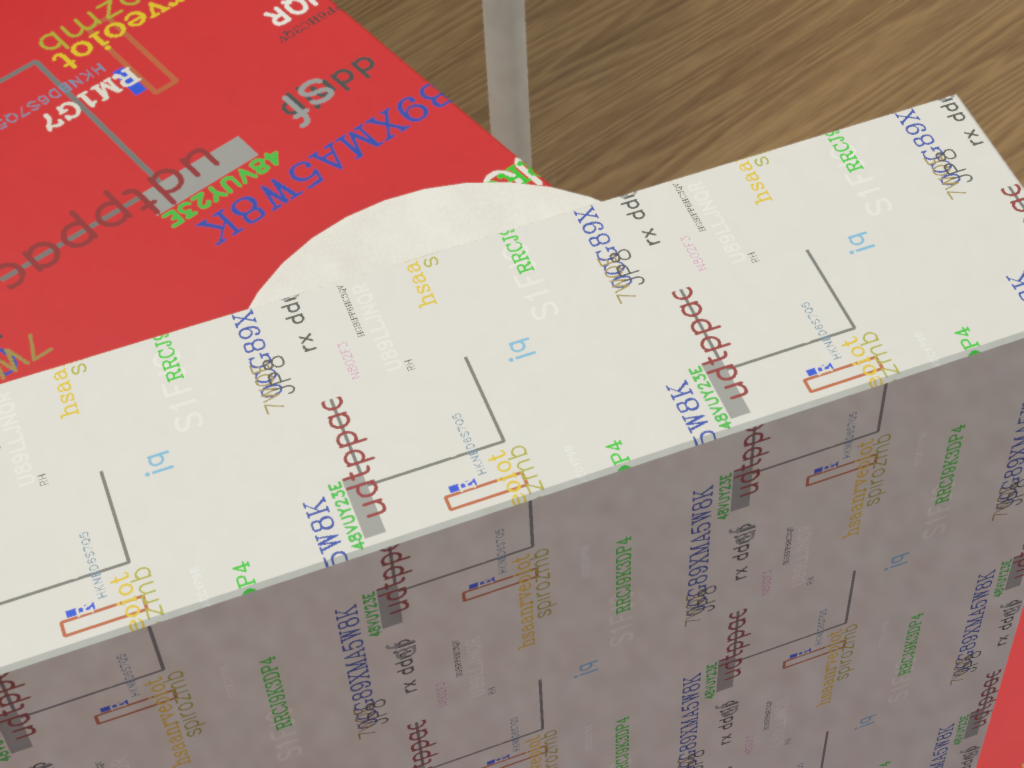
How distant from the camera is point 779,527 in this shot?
37.7 centimetres

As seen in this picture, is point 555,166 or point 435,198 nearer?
point 435,198

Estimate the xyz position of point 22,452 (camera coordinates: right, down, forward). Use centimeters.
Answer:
(-8.1, 1.1, 35.0)

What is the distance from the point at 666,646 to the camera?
1.298 feet

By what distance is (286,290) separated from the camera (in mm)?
760

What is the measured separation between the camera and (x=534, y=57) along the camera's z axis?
1.780 m

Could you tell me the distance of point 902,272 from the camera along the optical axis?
36.7cm

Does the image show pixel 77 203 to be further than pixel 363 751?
Yes

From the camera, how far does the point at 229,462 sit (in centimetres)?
34.7

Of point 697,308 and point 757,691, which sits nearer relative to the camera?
point 697,308

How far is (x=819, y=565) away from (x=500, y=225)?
40.4 cm

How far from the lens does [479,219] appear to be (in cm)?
78.2

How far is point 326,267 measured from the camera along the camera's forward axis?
769 mm

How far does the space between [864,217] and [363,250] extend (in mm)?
417

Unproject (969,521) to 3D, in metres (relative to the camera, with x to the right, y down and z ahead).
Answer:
(0.087, 0.026, 0.401)

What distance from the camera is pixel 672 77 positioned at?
1.760 metres

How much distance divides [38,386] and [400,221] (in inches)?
16.82

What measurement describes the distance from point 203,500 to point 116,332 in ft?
1.459

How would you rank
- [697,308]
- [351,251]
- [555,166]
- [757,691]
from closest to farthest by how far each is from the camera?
1. [697,308]
2. [757,691]
3. [351,251]
4. [555,166]

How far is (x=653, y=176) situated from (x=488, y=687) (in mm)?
1333

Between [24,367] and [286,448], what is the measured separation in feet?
1.449

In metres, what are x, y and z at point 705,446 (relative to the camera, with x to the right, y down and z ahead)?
(0.032, 0.010, 0.348)

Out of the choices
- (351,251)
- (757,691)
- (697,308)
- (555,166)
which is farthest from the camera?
(555,166)
